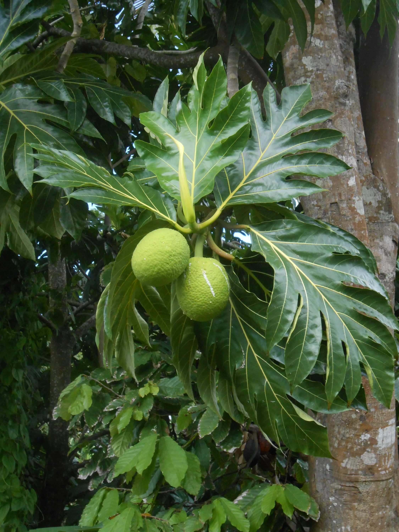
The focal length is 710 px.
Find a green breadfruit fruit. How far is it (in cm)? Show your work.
Pixel: (202, 289)
Edges: (199, 321), (206, 258)
Size in the image = √((206 - 199)² + (321 - 258)²) = 63 px
True size ≈ 12.5 cm
Distance = focal length · true size / size in the image = 710 · 12.5 / 63 = 140.9 cm
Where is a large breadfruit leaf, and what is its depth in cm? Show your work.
Pixel: (258, 372)
Edges: (226, 268), (306, 453)
Size in the image = √((306 - 226)² + (453 - 268)²) = 202 px
True size ≈ 46.3 cm
Distance = focal length · true size / size in the image = 710 · 46.3 / 202 = 162.7 cm
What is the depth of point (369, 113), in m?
2.433
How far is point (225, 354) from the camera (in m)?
1.637
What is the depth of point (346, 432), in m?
1.893
